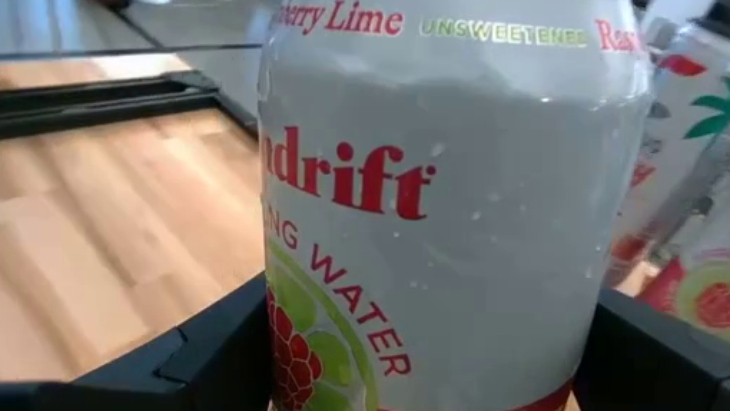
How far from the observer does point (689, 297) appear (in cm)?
22.8

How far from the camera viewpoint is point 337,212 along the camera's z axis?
64 millimetres

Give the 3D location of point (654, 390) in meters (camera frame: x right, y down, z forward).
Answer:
(0.044, 0.028, 0.068)

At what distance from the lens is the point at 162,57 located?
744 millimetres

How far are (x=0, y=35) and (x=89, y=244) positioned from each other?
2.69 metres

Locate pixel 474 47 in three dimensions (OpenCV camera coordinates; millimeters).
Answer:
(13, -19, 56)

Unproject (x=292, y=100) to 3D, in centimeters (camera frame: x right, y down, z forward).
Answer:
(-1.0, -1.4, 6.4)

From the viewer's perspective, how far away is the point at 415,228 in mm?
61

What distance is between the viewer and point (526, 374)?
0.237 feet

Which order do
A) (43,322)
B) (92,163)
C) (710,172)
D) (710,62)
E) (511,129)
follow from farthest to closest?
(92,163), (43,322), (710,172), (710,62), (511,129)

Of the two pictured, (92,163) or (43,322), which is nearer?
(43,322)

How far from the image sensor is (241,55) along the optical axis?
296.7 cm

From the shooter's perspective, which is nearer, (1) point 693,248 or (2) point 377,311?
(2) point 377,311

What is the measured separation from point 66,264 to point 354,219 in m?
0.43

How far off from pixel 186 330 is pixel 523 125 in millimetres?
58

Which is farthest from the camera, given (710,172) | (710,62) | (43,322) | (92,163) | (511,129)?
(92,163)

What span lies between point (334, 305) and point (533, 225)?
31 millimetres

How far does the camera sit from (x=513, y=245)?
0.06 m

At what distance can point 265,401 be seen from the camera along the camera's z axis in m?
0.09

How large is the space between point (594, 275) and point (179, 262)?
0.42 metres

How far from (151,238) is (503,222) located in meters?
0.45

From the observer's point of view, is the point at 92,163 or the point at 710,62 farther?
the point at 92,163

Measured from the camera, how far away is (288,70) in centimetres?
6.4
